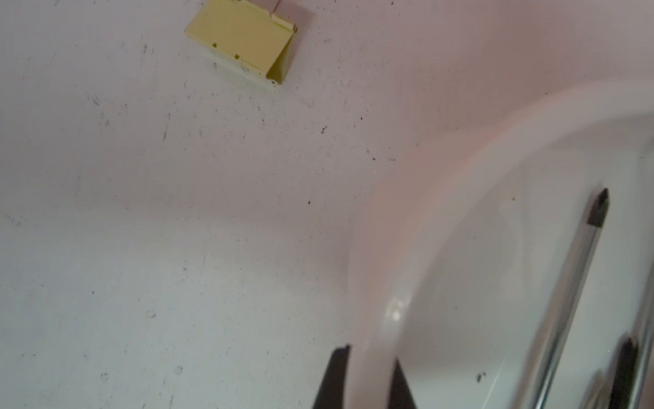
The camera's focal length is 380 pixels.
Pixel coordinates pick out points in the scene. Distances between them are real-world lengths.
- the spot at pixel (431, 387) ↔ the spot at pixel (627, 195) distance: 0.132 m
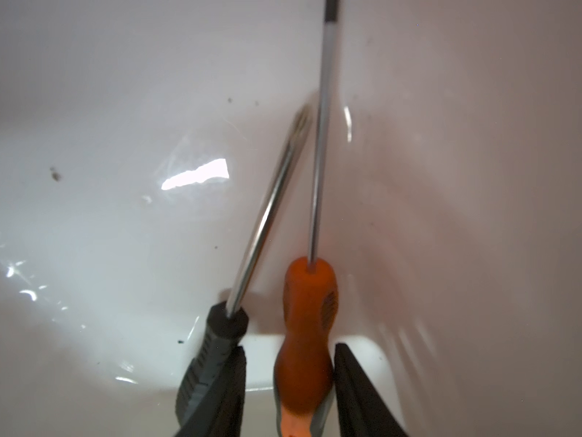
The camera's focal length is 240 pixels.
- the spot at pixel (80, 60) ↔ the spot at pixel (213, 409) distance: 0.092 m
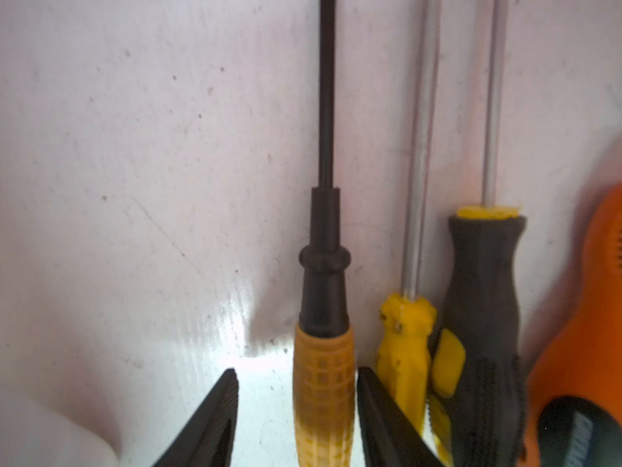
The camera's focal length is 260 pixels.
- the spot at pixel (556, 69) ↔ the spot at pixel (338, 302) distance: 0.083 m
